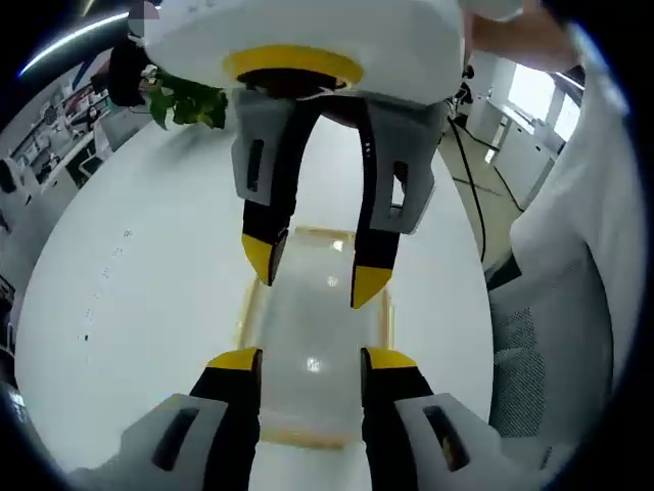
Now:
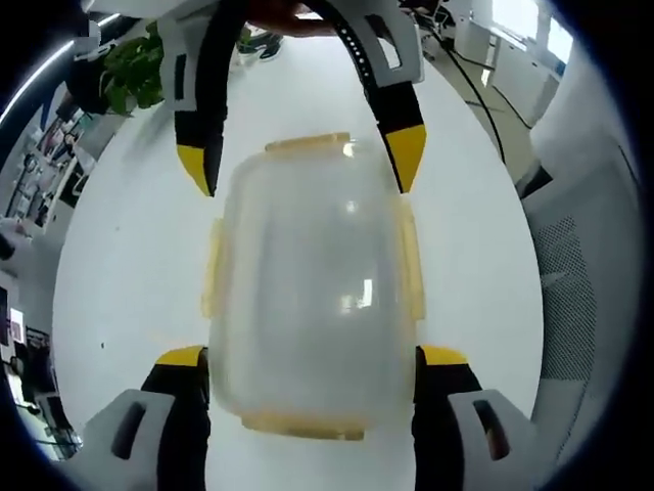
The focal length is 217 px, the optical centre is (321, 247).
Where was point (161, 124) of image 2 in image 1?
[193, 141]
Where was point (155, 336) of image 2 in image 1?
[152, 347]
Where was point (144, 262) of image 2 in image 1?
[152, 277]
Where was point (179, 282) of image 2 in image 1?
[187, 309]
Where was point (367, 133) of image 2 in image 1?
hidden
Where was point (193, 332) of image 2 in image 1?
[194, 355]
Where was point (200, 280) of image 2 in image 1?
[210, 313]
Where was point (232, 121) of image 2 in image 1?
hidden
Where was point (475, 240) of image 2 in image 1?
[442, 324]
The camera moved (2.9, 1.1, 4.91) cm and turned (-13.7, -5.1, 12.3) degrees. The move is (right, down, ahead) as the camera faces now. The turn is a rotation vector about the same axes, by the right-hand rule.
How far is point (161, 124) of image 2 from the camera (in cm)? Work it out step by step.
Match in image 1: (193, 141)
Lens distortion: too large to triangulate
Depth: about 38.0 cm
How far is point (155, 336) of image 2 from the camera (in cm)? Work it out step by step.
Match in image 1: (152, 347)
Lens distortion: too large to triangulate
Depth: about 18.5 cm
